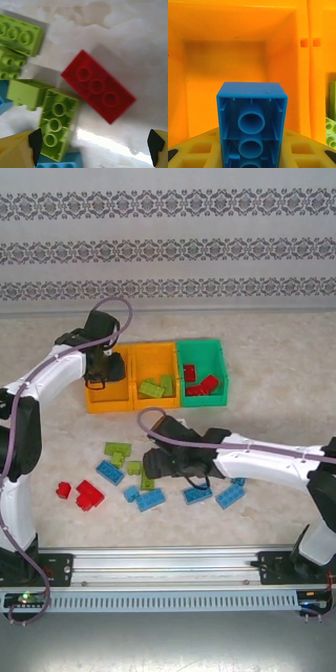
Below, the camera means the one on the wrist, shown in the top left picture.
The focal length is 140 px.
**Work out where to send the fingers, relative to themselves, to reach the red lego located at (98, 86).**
Move the gripper 0 cm to the right, 2 cm up and 4 cm forward.

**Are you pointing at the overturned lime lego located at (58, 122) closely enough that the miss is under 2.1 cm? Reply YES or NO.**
NO

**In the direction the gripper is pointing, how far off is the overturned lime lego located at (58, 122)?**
Something like 4 cm.

